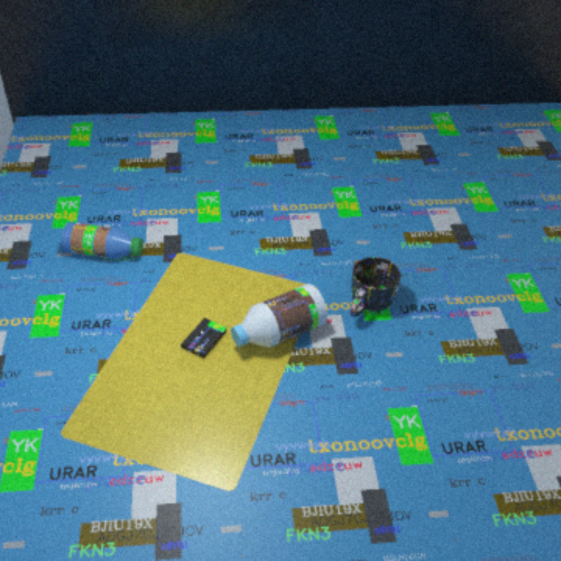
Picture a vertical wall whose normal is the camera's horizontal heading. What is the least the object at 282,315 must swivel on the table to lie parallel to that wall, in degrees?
31°
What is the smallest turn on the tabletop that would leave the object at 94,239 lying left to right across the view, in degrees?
10°
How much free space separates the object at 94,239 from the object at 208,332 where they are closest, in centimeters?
18 cm
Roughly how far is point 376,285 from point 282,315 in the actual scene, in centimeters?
21 cm
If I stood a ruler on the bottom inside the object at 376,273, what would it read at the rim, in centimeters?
6 cm
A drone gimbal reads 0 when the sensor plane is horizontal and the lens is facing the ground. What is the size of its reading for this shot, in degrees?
46°
